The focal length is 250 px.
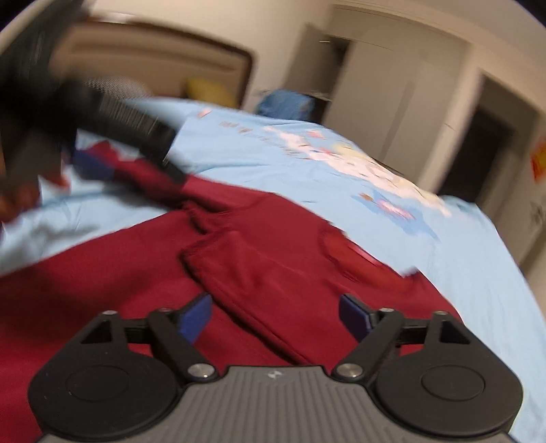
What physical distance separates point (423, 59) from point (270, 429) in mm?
3010

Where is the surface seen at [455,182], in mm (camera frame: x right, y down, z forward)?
(2803, -831, 3162)

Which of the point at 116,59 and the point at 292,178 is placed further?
the point at 116,59

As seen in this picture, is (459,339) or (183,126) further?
(183,126)

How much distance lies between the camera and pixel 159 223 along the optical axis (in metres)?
0.247

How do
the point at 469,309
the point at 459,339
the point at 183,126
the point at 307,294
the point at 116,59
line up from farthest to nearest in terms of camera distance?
the point at 116,59 > the point at 183,126 > the point at 469,309 > the point at 307,294 > the point at 459,339

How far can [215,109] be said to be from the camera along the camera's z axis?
988 mm

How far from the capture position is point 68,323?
0.123m

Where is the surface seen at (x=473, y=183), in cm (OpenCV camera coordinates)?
(303.6, -80.3, 295.8)

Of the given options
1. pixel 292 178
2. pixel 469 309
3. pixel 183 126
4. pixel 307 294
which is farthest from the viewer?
pixel 183 126

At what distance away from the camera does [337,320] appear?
216mm

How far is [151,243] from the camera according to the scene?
0.717ft

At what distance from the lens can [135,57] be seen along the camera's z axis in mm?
1115

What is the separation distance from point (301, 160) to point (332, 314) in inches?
23.31

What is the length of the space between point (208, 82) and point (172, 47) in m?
0.394

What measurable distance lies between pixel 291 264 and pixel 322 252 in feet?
0.184

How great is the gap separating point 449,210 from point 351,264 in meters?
0.950

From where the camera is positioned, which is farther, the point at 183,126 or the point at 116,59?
the point at 116,59

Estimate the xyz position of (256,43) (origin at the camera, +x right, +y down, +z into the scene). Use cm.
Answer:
(-18.1, -185.5, 192.0)

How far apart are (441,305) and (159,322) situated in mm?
304

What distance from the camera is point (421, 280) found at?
30.2 cm

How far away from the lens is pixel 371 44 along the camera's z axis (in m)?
2.068

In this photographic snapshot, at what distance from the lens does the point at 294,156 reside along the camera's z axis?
0.742 meters
